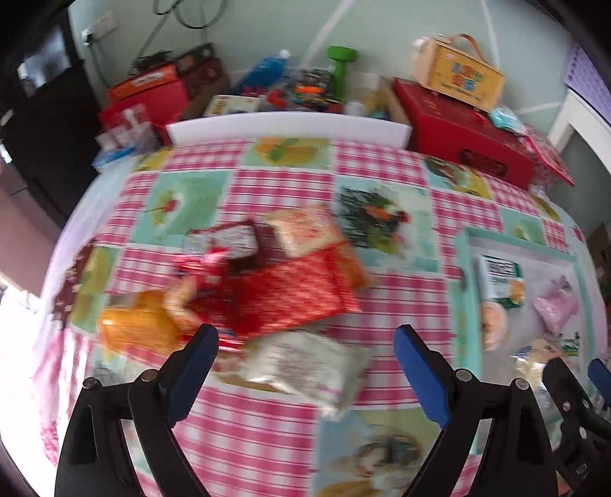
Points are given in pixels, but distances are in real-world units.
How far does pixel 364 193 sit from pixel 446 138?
9.85 inches

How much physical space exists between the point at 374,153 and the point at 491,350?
28.7cm

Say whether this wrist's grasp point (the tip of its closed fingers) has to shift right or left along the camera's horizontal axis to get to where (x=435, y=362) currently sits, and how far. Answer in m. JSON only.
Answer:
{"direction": "right", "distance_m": 0.052}

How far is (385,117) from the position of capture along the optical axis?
406 mm

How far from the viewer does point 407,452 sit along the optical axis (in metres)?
0.14

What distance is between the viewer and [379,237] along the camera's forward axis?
0.781ft

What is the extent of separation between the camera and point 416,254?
0.23 metres

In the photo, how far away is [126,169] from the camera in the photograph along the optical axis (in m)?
0.30

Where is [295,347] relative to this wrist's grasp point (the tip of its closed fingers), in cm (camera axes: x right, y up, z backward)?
(-0.6, -2.9, -4.0)

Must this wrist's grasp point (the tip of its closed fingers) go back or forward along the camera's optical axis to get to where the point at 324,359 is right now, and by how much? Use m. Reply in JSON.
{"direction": "forward", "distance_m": 0.034}

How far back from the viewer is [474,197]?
260 millimetres

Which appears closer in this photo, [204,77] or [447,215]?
[447,215]

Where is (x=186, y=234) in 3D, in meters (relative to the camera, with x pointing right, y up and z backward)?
(-0.133, 0.032, -0.239)

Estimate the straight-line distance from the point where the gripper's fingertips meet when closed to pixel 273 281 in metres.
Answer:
0.07

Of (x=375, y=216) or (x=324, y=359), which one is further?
(x=375, y=216)

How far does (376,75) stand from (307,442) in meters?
0.71

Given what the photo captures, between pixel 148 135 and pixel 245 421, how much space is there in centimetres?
58.9

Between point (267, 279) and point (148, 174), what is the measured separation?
0.27 meters

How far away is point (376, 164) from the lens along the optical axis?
28.1cm

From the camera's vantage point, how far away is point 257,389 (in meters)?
0.17

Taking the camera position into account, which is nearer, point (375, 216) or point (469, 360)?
point (469, 360)

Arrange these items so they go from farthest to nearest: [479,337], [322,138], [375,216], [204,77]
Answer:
[204,77], [322,138], [375,216], [479,337]

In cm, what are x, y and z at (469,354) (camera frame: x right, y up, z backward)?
(15.3, -8.5, -16.6)

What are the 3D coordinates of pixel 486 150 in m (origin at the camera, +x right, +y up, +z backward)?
(0.363, 0.224, -0.322)

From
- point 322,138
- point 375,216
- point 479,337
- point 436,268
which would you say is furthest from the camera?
point 322,138

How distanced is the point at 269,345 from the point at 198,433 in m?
0.11

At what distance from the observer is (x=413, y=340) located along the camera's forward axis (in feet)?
0.30
